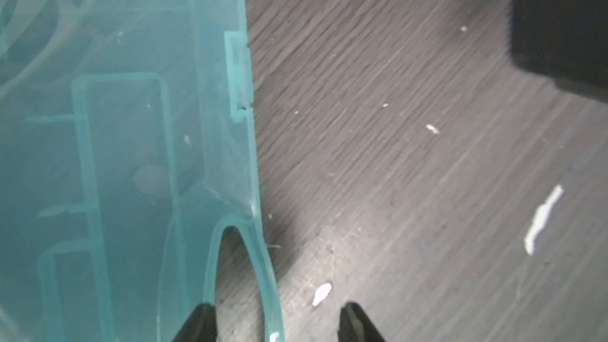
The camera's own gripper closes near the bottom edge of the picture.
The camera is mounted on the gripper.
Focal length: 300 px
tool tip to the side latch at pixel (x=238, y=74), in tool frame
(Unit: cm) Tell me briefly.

That's 1.1cm to the left, 6.2cm up and 5.3cm forward.

